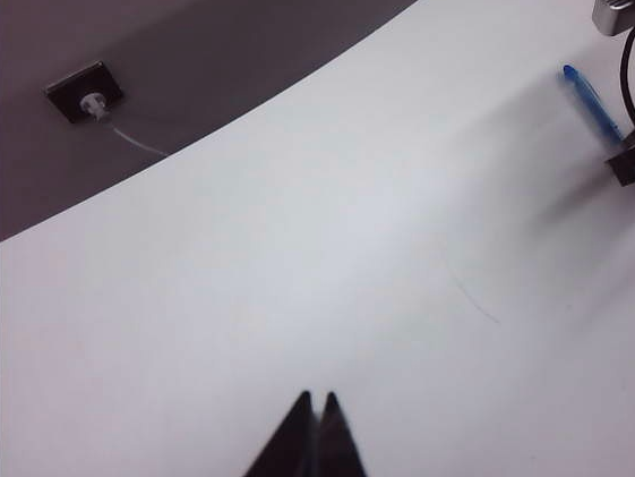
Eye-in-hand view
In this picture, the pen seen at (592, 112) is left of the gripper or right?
Right.

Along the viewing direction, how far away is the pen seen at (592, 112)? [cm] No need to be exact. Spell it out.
Forty-two centimetres.

